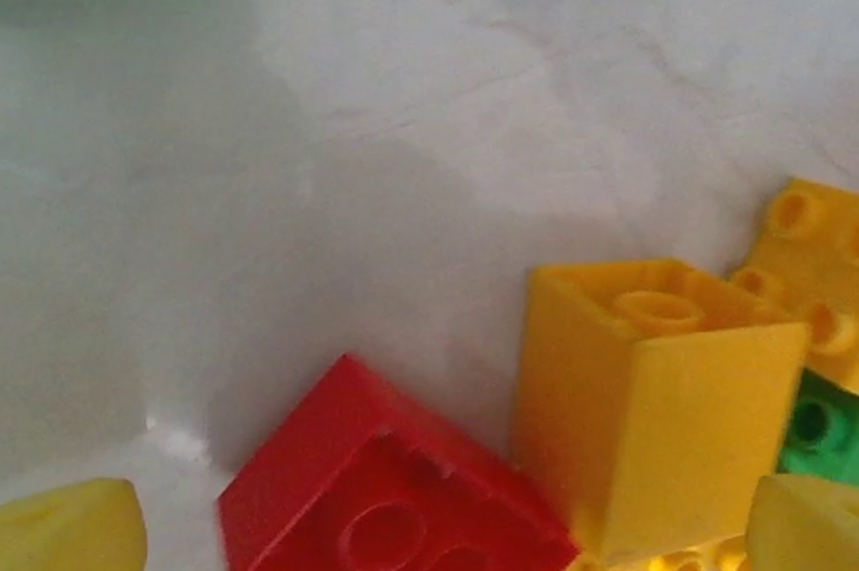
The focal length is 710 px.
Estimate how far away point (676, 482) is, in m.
0.106
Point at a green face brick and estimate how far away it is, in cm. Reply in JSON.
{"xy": [847, 439], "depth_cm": 12.3}
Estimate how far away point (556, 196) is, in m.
0.119
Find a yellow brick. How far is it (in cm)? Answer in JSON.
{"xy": [658, 379], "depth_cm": 9.8}
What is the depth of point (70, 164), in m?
0.090
